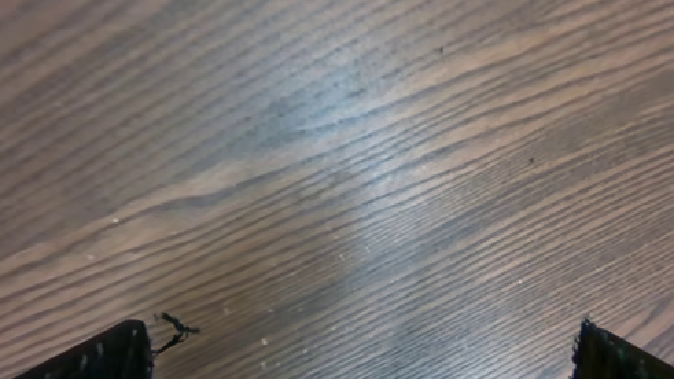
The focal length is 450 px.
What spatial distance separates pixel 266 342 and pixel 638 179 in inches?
8.18

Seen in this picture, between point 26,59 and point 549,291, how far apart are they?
0.27m

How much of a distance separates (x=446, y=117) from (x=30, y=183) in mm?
195

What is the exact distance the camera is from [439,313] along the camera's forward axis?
0.712 ft

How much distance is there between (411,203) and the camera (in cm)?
21.7

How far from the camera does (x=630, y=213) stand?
0.22 m

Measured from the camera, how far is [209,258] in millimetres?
212

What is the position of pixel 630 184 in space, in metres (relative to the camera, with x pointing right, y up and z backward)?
(0.155, 0.003, -0.224)

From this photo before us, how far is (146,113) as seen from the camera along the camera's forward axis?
0.695 feet

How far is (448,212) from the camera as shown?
218 millimetres

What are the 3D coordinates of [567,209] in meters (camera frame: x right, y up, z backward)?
(0.119, -0.010, -0.222)

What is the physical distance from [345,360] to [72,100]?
17.4 centimetres

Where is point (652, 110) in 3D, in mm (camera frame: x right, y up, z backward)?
(169, 42, -225)

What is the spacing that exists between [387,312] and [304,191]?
7.1 centimetres

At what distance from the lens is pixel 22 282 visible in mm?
208

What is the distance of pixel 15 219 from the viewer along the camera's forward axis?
0.682 feet

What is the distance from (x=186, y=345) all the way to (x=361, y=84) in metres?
0.15

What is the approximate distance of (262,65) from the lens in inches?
8.47
